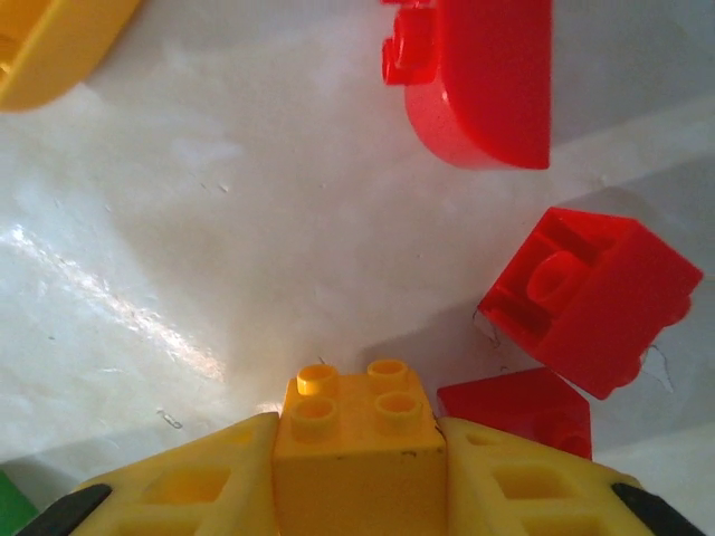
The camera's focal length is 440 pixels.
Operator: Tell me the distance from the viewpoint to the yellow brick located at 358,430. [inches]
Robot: 3.3
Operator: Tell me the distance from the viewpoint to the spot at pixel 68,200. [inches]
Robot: 3.9
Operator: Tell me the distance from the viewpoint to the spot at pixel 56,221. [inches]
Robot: 3.9
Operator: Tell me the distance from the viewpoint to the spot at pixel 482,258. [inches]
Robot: 4.4
